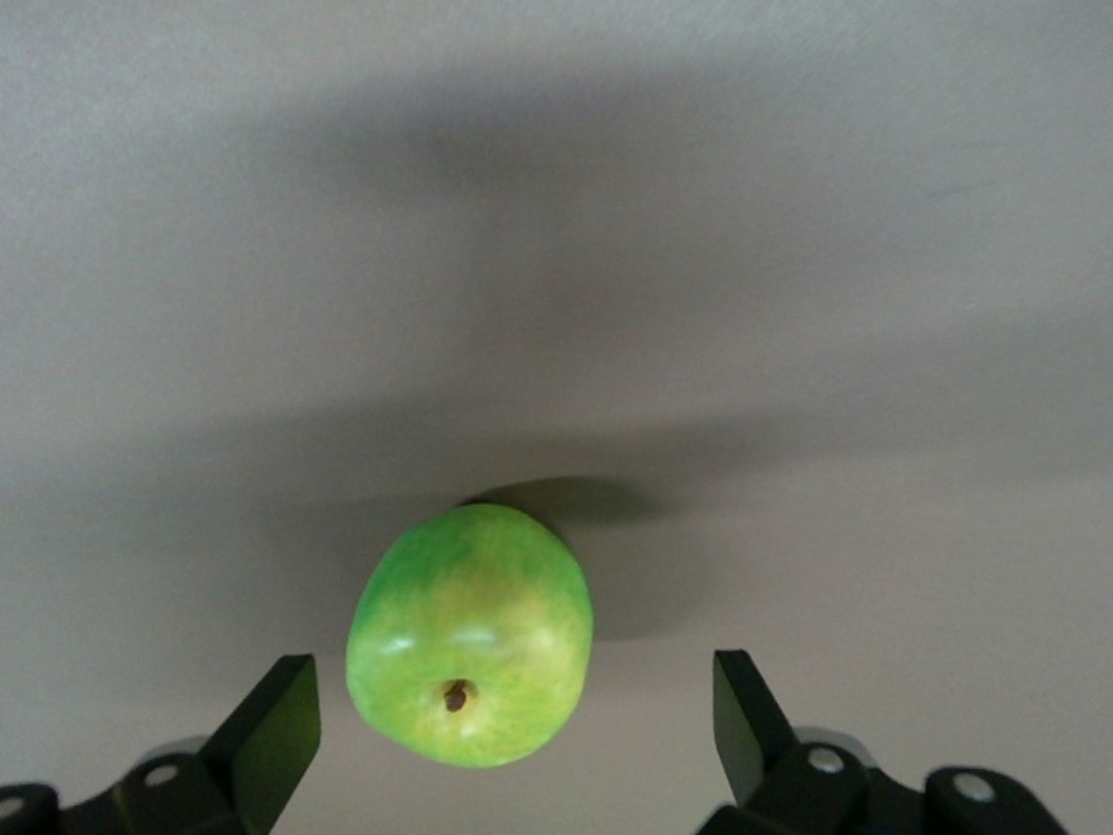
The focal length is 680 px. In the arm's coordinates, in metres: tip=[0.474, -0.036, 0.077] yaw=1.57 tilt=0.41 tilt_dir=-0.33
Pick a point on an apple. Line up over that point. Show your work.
Apple: pixel (470, 642)
Spot straight below the gripper: (560, 471)
Offset right in the image ≈ -0.019 m
Offset up in the image ≈ -0.022 m
Image right, in the arm's axes = (cos(yaw), sin(yaw)) = (cos(1.57), sin(1.57)) = (0.001, 1.000)
Image up, in the arm's axes = (-sin(yaw), cos(yaw)) = (-1.000, 0.001)
Move = offset right × image right + offset up × image up = -0.019 × (0.001, 1.000) + (-0.022) × (-1.000, 0.001) = (0.022, -0.019) m
Goal = tip + move = (0.474, -0.036) + (0.022, -0.019) = (0.496, -0.055) m
Distance to move = √(0.022² + (-0.019)²) = 0.029 m
Lined up already (within 0.02 m)? 0.029 ≥ 0.02, so no
